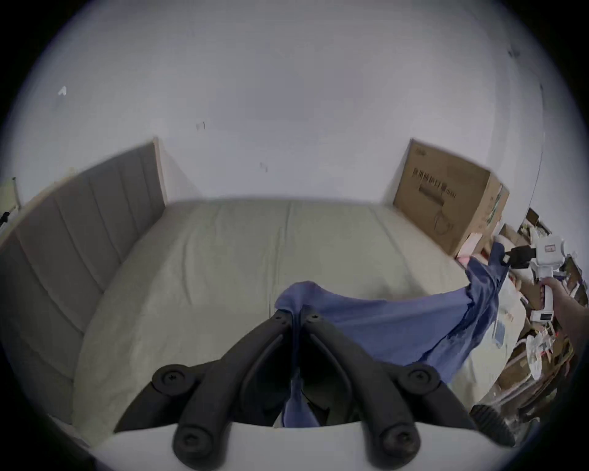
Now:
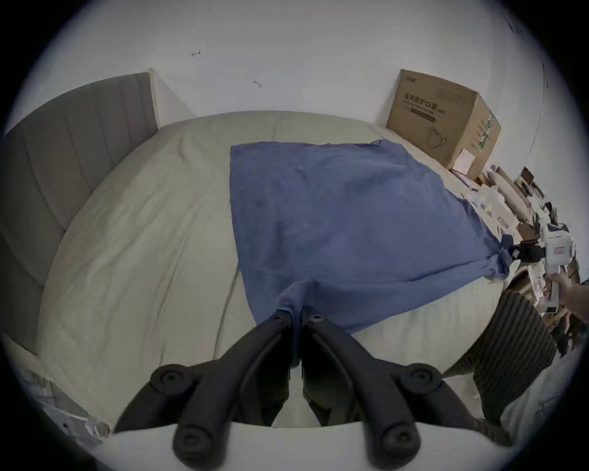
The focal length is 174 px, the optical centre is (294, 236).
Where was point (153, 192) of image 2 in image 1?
[163, 337]
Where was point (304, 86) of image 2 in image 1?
[310, 170]
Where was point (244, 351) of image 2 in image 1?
on the gripper
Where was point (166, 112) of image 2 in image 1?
[173, 186]
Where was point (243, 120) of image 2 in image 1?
[246, 221]
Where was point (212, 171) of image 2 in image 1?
[213, 326]
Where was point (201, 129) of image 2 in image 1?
[203, 231]
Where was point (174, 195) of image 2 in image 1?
[183, 351]
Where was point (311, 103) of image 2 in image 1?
[317, 188]
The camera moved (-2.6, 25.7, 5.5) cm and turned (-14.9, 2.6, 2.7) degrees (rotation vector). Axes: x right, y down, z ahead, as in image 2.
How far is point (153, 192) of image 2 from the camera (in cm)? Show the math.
Match in image 1: (163, 337)
Lens distortion: too large to triangulate
Depth ≈ 26.5 cm
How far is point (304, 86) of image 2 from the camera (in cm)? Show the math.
Match in image 1: (310, 170)
Lens distortion: too large to triangulate
Depth ≈ 75.3 cm
